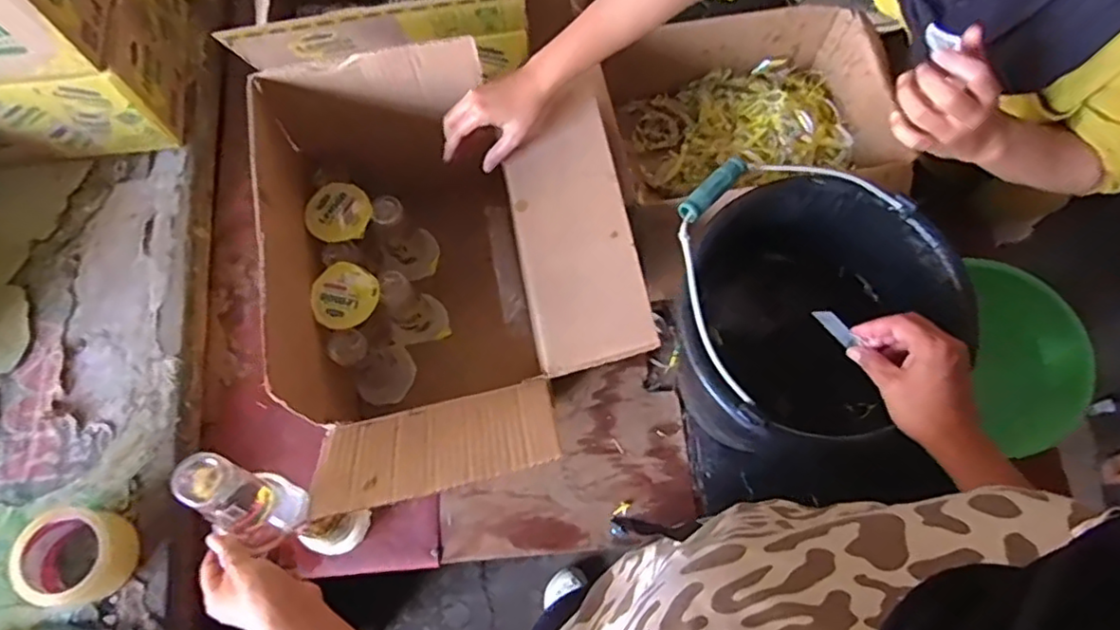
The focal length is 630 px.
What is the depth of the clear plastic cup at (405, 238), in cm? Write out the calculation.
Opposite edges: (372, 204), (436, 271)
Physical size ≈ 11.5 cm
Size in pixels = √((436 − 372)² + (271 − 204)²) = 93 px
Depth = focal length × physical size / size in pixels = 630 × 11.5 / 93 = 77.9 cm
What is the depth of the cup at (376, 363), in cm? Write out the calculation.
Opposite edges: (331, 359), (413, 360)
Physical size ≈ 9.7 cm
Size in pixels = √((413 − 331)² + (360 − 359)²) = 82 px
Depth = focal length × physical size / size in pixels = 630 × 9.7 / 82 = 74.5 cm
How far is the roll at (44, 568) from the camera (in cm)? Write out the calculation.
Opposite edges: (8, 557), (139, 556)
Physical size ≈ 13.7 cm
Size in pixels = √((139 − 8)² + (557 − 556)²) = 131 px
Depth = focal length × physical size / size in pixels = 630 × 13.7 / 131 = 65.9 cm
